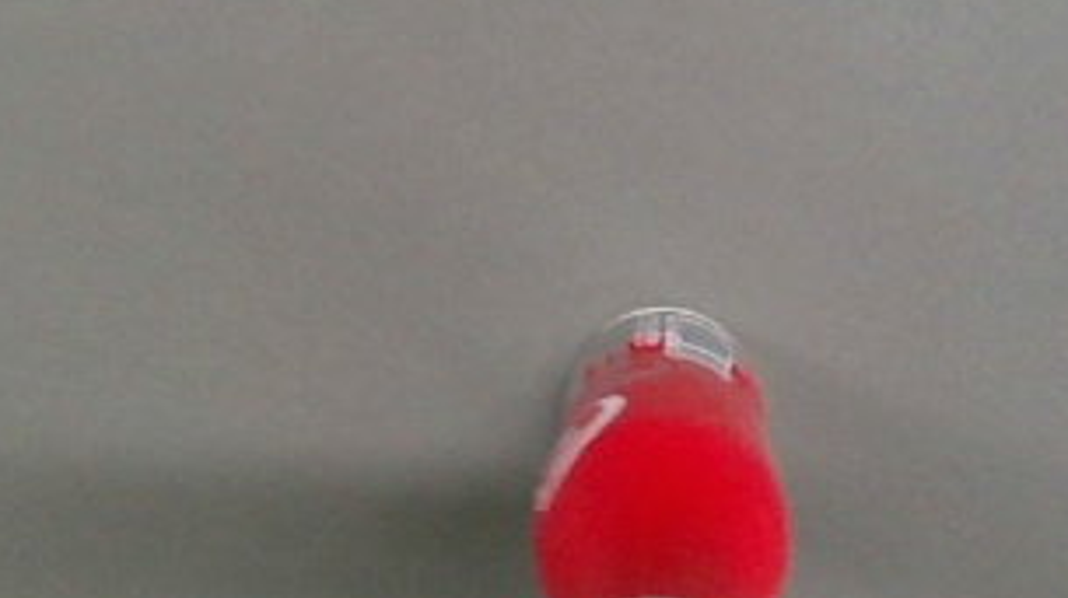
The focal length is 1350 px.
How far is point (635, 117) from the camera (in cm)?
35.9
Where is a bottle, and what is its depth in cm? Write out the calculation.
Position in the image: (660, 512)
Opposite edges: (543, 584), (788, 541)
Size in pixels = √((788 - 543)² + (584 - 541)²) = 249 px
Real size ≈ 4.6 cm
Distance = focal length × real size / size in pixels = 1350 × 4.6 / 249 = 24.9 cm
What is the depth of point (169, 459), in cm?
38.3
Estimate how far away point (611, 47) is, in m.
0.356
